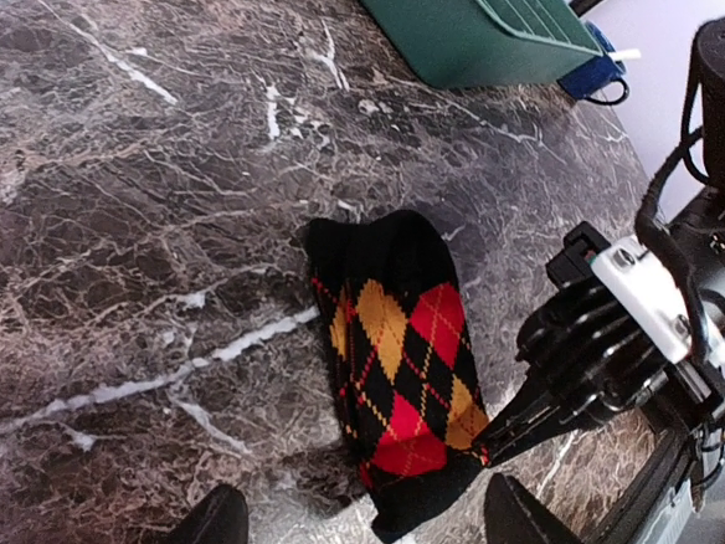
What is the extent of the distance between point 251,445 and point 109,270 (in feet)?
0.292

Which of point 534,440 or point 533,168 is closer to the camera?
point 534,440

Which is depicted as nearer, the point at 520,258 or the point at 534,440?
the point at 534,440

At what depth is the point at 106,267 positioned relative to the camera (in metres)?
0.147

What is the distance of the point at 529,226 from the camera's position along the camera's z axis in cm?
31.5

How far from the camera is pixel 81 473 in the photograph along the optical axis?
0.116 metres

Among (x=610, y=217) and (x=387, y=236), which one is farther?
(x=610, y=217)

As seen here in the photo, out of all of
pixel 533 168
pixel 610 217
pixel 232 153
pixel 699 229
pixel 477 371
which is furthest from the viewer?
pixel 610 217

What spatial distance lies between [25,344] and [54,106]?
10.9cm

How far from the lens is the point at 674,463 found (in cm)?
35.5

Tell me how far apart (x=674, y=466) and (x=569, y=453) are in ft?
0.802

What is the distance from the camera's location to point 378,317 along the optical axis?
19.6 centimetres

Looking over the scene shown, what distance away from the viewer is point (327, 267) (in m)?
0.197

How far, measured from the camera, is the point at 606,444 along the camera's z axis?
0.286 m

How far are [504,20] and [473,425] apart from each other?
13.80 inches

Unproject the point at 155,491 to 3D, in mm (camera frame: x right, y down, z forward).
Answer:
(-75, 80, 129)

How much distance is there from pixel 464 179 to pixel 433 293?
0.110 metres

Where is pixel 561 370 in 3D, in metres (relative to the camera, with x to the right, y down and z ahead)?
(0.078, 0.038, 0.152)

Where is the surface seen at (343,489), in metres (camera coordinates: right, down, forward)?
(-0.008, 0.094, 0.168)

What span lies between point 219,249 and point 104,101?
9.4cm

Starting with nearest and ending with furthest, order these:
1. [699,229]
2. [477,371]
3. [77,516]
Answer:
[77,516], [699,229], [477,371]

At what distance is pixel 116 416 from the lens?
0.430ft

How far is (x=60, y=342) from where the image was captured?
0.420 feet
